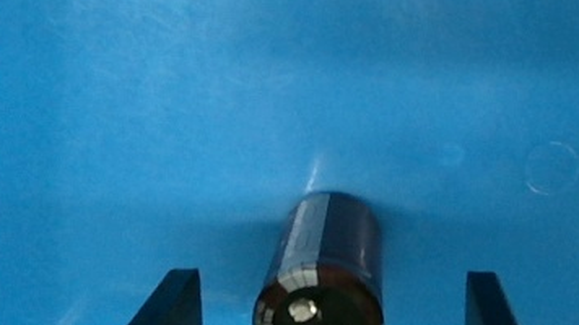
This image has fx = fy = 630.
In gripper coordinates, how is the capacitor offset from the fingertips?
Left by 0.0 cm; up by 2.0 cm; back by 2.3 cm
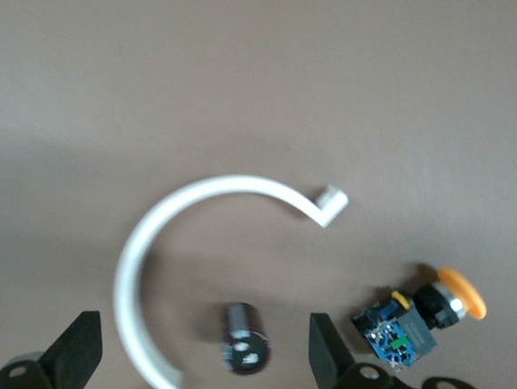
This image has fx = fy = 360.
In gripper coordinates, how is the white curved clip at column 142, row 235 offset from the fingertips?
Left by 4.4 cm; up by 3.3 cm; forward by 6.4 cm
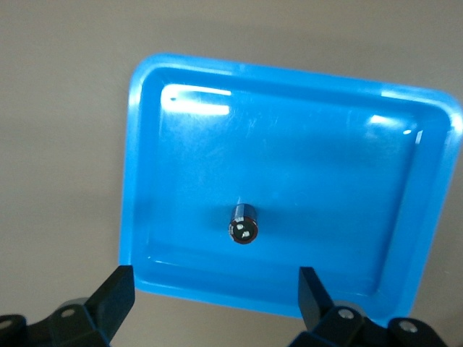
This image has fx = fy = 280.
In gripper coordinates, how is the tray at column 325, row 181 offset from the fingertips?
Right by 11.5 cm; up by 4.3 cm; forward by 16.0 cm
